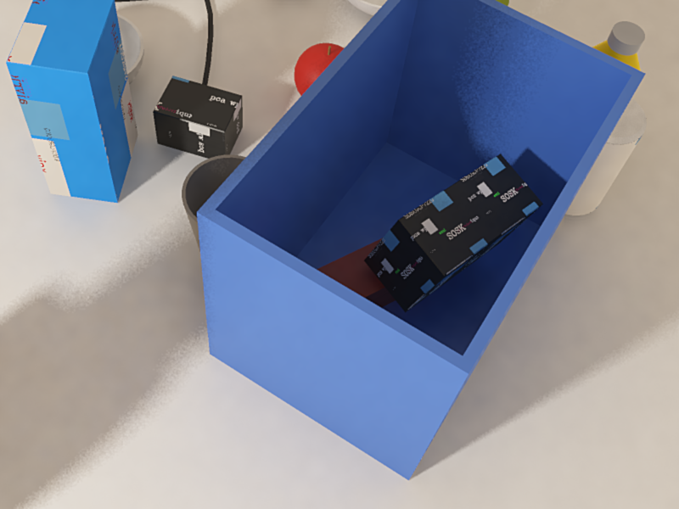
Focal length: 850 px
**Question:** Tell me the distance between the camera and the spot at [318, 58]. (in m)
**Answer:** 0.843

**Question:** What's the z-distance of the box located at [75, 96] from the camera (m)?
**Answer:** 0.677

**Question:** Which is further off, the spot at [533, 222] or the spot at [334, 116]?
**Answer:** spot at [533, 222]

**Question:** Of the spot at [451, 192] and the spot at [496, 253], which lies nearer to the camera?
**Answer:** spot at [451, 192]

